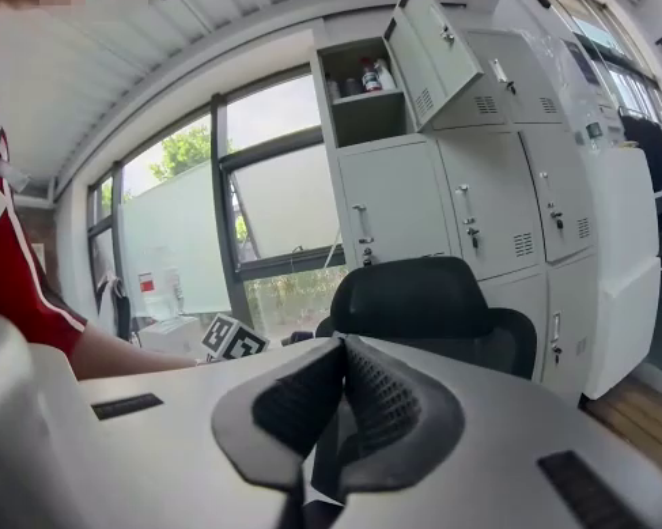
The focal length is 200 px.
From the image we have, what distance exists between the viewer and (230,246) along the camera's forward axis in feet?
4.674

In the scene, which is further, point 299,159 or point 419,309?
point 299,159

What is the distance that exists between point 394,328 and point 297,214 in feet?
3.643

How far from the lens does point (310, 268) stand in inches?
52.12

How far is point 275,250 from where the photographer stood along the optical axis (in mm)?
1439

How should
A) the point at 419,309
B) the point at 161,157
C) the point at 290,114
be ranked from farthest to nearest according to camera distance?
the point at 161,157
the point at 290,114
the point at 419,309

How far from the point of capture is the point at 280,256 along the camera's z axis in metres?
1.370

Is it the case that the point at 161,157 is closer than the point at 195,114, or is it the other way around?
the point at 195,114

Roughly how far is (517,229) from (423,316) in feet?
1.304

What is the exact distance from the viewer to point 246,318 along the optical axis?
59.76 inches

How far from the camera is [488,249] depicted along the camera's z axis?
486 mm

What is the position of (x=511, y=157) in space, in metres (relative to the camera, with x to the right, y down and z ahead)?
(0.537, -0.302, 0.433)

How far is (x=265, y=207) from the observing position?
141.1cm

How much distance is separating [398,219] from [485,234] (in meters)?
0.254

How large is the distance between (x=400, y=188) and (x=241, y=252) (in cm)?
130.5

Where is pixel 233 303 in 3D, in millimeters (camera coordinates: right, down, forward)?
(-713, 299, 1438)

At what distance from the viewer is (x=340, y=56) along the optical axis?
53.0 centimetres

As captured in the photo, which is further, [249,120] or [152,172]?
[152,172]

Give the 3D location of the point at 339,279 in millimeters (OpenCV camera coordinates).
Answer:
(53, 100, 1357)

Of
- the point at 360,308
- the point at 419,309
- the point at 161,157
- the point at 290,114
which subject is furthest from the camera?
the point at 161,157

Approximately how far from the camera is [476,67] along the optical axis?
0.780ft

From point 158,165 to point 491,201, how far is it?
2565mm

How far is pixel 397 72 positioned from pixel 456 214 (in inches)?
19.29
